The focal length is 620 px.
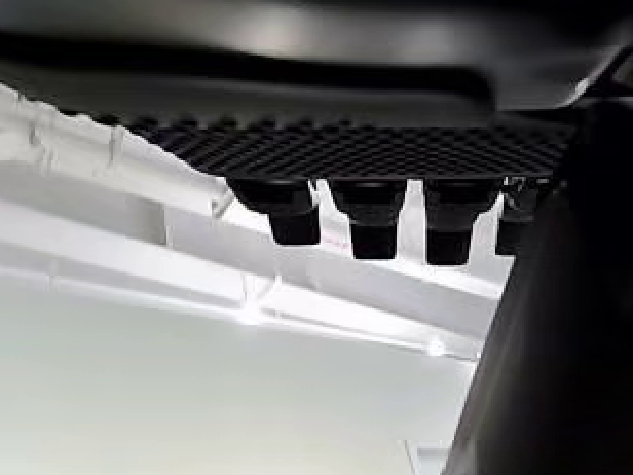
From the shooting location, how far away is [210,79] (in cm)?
6.2

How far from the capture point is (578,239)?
51 millimetres

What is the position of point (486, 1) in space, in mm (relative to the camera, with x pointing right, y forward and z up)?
(13, 49, 19)

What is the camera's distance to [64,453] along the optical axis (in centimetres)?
167.9

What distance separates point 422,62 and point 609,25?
0.052 feet

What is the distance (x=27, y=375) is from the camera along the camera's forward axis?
1.721 meters

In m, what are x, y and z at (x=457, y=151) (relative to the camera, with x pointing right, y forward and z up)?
(0.018, 0.078, 0.011)

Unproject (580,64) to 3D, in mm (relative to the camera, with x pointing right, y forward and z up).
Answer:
(23, 53, 15)

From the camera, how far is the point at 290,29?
5.5 centimetres

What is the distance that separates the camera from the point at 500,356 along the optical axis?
60mm

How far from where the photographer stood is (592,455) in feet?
0.166

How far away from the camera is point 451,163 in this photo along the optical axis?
0.273 feet

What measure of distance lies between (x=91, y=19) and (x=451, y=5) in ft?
0.100

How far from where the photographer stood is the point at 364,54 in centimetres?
5.6
